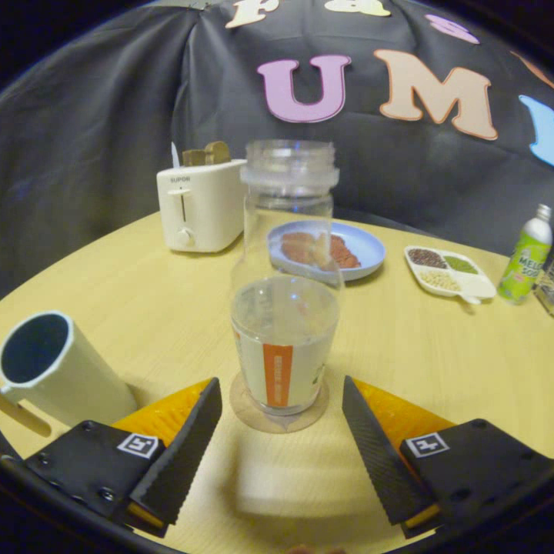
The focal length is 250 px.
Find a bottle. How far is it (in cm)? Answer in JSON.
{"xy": [286, 278], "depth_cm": 10.6}
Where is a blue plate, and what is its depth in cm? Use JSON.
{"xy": [365, 245], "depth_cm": 43.7}
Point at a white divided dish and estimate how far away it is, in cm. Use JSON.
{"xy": [478, 289], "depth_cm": 32.6}
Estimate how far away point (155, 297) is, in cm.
32.3
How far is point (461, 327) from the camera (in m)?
0.28
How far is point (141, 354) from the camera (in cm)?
23.1
